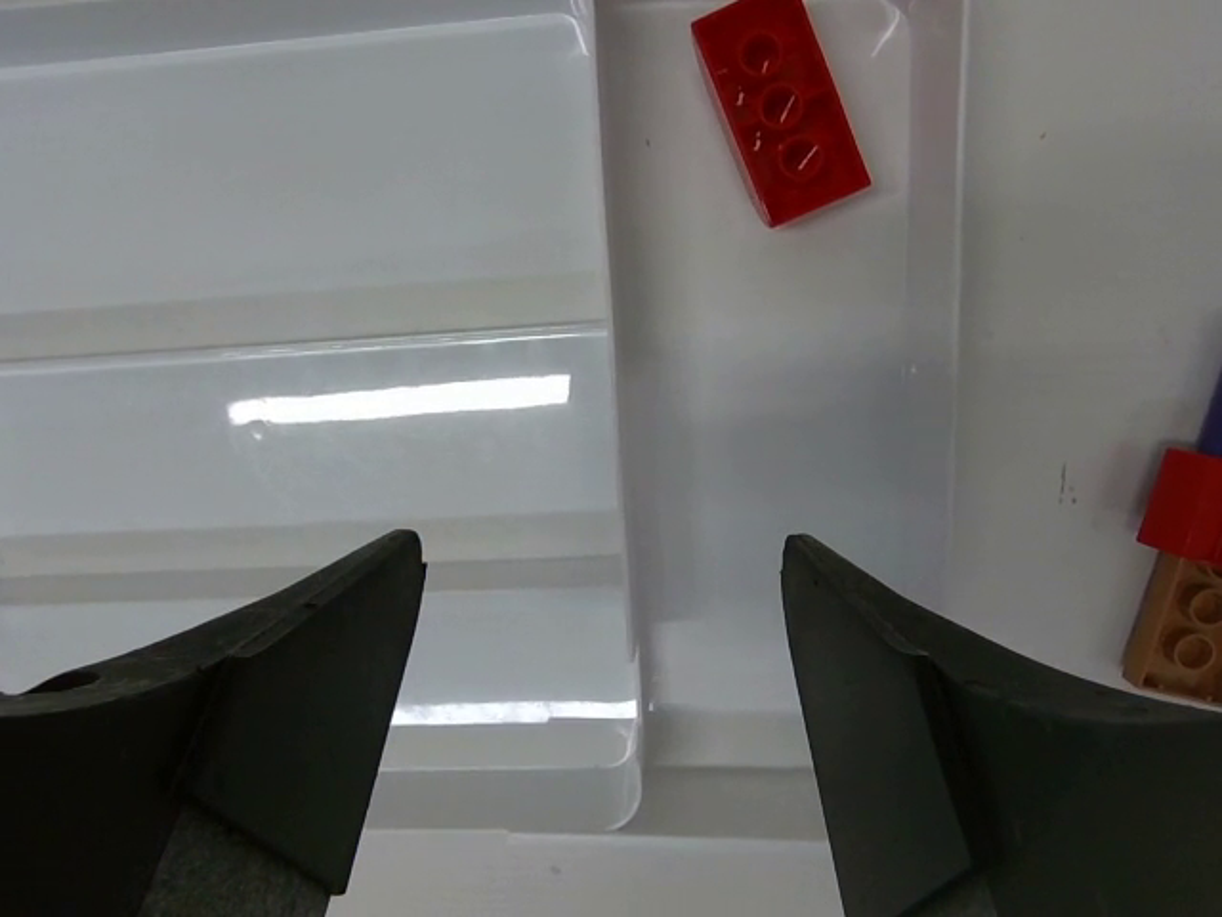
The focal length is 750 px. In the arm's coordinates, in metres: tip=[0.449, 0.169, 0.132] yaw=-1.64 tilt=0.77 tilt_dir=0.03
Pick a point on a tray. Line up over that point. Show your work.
Tray: at (604, 383)
Going straight down, the gripper lands at: (643, 474)
Error right in the image: about -0.013 m
Error up in the image: about 0.031 m
Image right, in the arm's axes = (cos(yaw), sin(yaw)) = (cos(-1.64), sin(-1.64)) = (-0.069, -0.998)
Image up, in the arm's axes = (-sin(yaw), cos(yaw)) = (0.998, -0.069)
Move = error right * image right + error up * image up = -0.013 * (-0.069, -0.998) + 0.031 * (0.998, -0.069) = (0.032, 0.011) m
New position = tip + move = (0.449, 0.169) + (0.032, 0.011) = (0.481, 0.180) m
Distance to move = sqrt(0.032^2 + 0.011^2) = 0.034 m
Already lined up (within 0.02 m)? 0.034 >= 0.02, so no
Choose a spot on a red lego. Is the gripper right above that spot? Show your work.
Red lego: at (781, 107)
Going straight down, the gripper lands at: (643, 474)
Error right in the image: about 0.042 m
Error up in the image: about 0.112 m
Image right, in the arm's axes = (cos(yaw), sin(yaw)) = (cos(-1.64), sin(-1.64)) = (-0.069, -0.998)
Image up, in the arm's axes = (-sin(yaw), cos(yaw)) = (0.998, -0.069)
Move = error right * image right + error up * image up = 0.042 * (-0.069, -0.998) + 0.112 * (0.998, -0.069) = (0.109, -0.050) m
New position = tip + move = (0.449, 0.169) + (0.109, -0.050) = (0.558, 0.119) m
Distance to move = sqrt(0.109^2 + (-0.050)^2) = 0.120 m
Lined up (within 0.02 m)? 0.120 >= 0.02, so no
